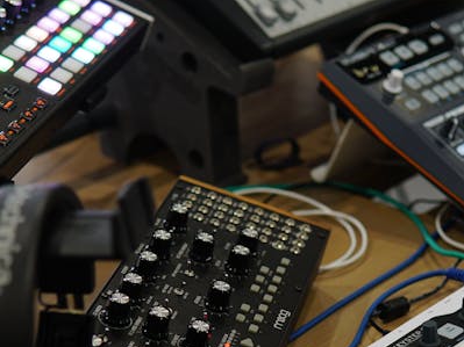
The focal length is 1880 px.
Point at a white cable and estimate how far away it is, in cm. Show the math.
Location: (323, 211)
Edge pixels: (252, 185), (365, 251)
Span in pixels = √((365 − 252)² + (251 − 185)²) = 131 px
Real span ≈ 11.7 cm
Depth = focal length × real span / span in pixels = 1880 × 11.7 / 131 = 167.9 cm
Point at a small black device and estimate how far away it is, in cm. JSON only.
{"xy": [199, 335], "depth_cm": 137.9}
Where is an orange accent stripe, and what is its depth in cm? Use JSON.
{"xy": [406, 157], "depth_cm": 163.4}
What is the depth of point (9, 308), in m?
1.142
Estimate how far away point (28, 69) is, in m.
1.516
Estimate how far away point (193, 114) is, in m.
1.726
